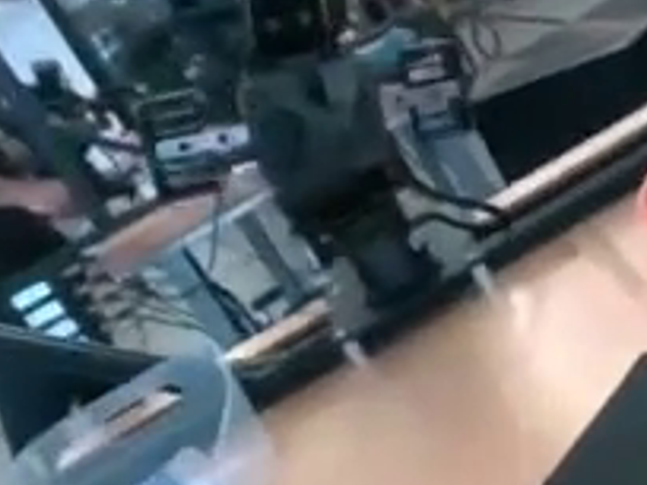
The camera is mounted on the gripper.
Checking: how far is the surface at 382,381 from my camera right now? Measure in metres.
0.697 metres or so.
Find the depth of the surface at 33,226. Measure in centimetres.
Looks like 230.6 centimetres.
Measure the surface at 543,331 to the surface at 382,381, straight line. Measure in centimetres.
My estimate is 13.0 centimetres.
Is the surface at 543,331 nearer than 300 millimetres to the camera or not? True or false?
false
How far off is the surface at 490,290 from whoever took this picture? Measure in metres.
Estimated at 0.733 metres.
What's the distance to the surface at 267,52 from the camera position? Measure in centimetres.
I'd say 62.4 centimetres.
